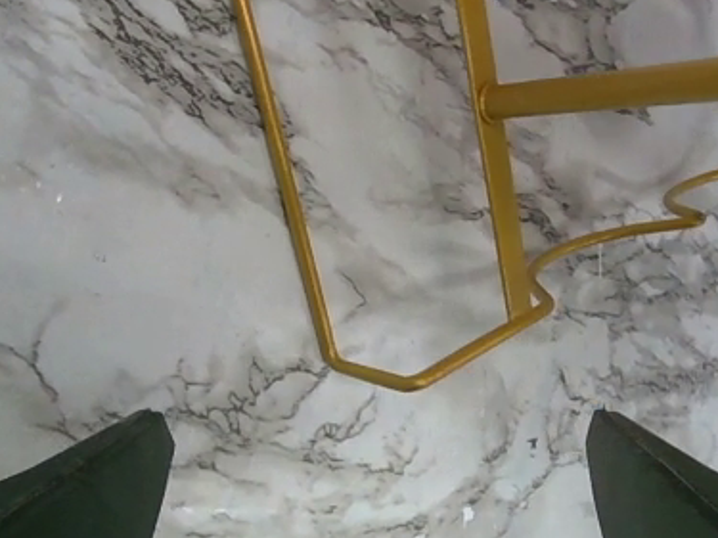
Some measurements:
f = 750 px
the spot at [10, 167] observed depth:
0.201 m
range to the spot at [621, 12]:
0.350 m
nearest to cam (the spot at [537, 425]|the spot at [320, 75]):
the spot at [320, 75]
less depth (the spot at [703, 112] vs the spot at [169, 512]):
the spot at [169, 512]
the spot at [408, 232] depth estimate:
0.280 m
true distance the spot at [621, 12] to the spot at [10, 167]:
0.274 m
